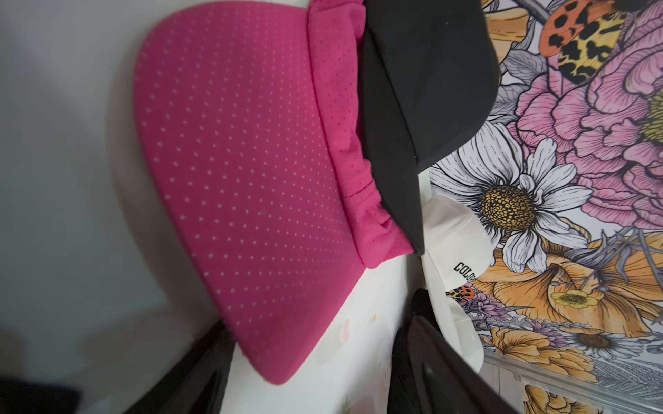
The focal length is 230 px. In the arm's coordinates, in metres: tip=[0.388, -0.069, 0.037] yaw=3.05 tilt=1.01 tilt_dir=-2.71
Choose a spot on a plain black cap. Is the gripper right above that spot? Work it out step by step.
Plain black cap: at (429, 78)
Spot straight below the gripper: (271, 308)
Offset right in the image ≈ 0.116 m
Offset up in the image ≈ 0.134 m
Image right, in the arm's axes = (cos(yaw), sin(yaw)) = (cos(3.05), sin(3.05)) = (-0.996, 0.091)
Image up, in the arm's axes = (-sin(yaw), cos(yaw)) = (-0.091, -0.996)
Move = offset right * image right + offset up * image up = 0.116 * (-0.996, 0.091) + 0.134 * (-0.091, -0.996) = (-0.128, -0.123) m
Goal = tip + move = (0.388, -0.069) + (-0.128, -0.123) = (0.260, -0.192) m
Length of the move = sqrt((-0.128)^2 + (-0.123)^2) = 0.178 m
Lined up (within 0.02 m)? 0.178 >= 0.02, so no
